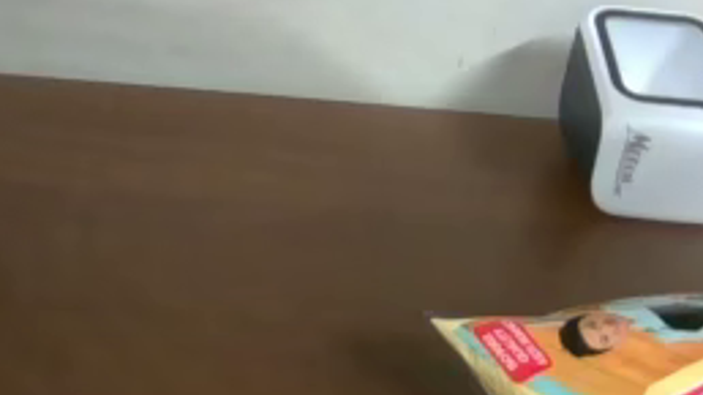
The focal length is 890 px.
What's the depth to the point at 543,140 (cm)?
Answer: 62.1 centimetres
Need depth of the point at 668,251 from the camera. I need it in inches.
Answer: 20.1 inches
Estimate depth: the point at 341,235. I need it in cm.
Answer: 47.8 centimetres
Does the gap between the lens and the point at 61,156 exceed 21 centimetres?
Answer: yes
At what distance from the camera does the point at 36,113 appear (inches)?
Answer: 21.9 inches
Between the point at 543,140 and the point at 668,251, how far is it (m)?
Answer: 0.137 metres
